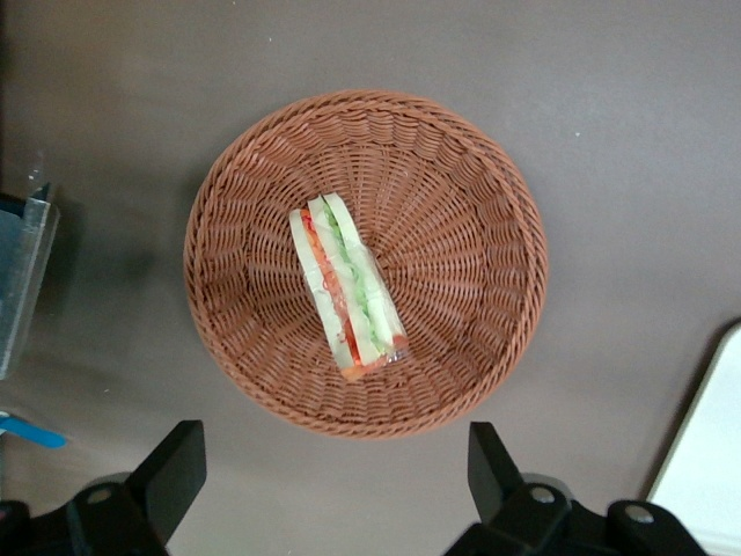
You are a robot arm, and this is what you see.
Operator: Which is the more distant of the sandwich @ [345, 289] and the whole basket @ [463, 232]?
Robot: whole basket
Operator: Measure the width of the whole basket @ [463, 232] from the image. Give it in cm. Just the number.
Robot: 29.2
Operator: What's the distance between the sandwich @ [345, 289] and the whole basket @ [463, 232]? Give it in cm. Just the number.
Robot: 12.7
